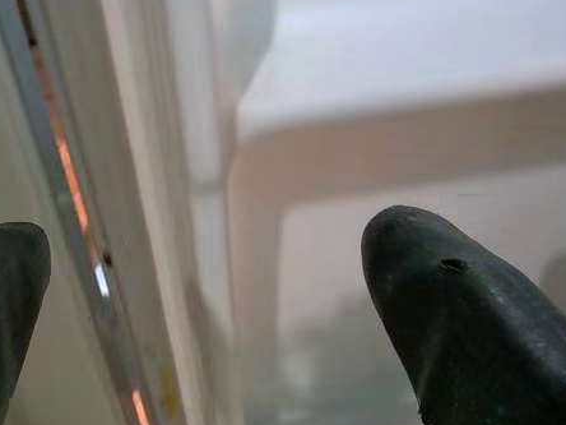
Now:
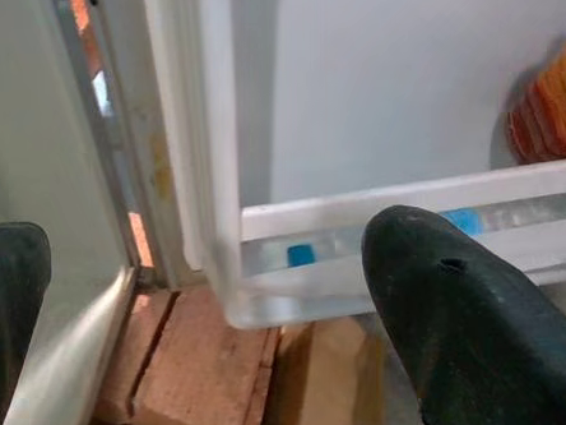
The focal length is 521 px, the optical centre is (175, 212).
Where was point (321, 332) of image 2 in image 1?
out of view
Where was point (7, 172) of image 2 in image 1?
[23, 385]
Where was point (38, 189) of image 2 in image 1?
[53, 400]
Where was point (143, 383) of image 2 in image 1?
out of view
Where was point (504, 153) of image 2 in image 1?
hidden
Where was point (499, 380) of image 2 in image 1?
on the gripper
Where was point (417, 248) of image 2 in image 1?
on the gripper
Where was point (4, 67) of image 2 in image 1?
hidden
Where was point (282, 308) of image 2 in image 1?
out of view
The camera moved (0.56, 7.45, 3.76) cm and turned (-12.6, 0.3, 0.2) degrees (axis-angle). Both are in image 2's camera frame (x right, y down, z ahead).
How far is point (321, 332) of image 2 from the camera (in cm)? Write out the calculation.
Match in image 1: out of view, so can't triangulate
Estimated depth ≈ 62.1 cm
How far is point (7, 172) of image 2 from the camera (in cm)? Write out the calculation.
Match in image 1: (23, 385)
Lens distortion: small
With the camera's turn undone = (23, 385) rotated by (12.6, -0.3, -0.2) degrees = (28, 265)
Parallax in y = 265 - 172 = 93 px
Pixels from centre = 265 - 212 = 53 px
Depth = (focal length · move down - pixels from centre · move ahead) / parallax = (521 · 7.45 - 53 · 3.76) / 93 = (3881.45 - 199.28) / 93 = 3682.17 / 93 = 39.6 cm
